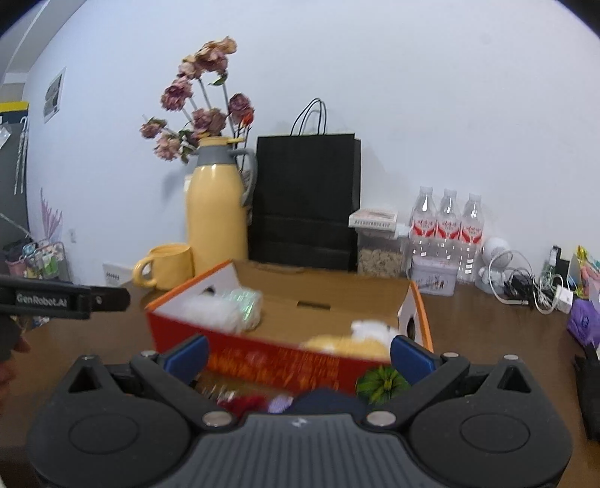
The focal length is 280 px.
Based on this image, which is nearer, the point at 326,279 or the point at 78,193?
the point at 326,279

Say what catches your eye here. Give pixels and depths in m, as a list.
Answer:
- red cardboard box (278, 366): 0.267 m

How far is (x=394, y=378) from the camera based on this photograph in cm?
23.6

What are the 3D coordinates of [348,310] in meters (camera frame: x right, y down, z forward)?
(0.082, 0.068, 0.471)

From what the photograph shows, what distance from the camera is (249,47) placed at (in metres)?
0.639

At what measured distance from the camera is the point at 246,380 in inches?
11.38

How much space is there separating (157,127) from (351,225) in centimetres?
60.3

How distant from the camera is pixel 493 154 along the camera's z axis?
1.724ft

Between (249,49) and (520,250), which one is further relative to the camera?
(249,49)

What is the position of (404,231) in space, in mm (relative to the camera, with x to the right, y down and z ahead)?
(215, -82, 546)

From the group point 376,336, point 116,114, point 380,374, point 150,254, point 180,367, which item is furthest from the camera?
point 116,114

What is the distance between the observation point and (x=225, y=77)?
17.99 inches

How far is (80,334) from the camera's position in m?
0.346

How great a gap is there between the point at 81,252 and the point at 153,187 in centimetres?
81.2

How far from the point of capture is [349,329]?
41.6cm

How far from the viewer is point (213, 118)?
545 millimetres

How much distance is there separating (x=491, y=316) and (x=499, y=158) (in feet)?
1.293

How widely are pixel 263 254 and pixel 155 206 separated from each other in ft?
1.792
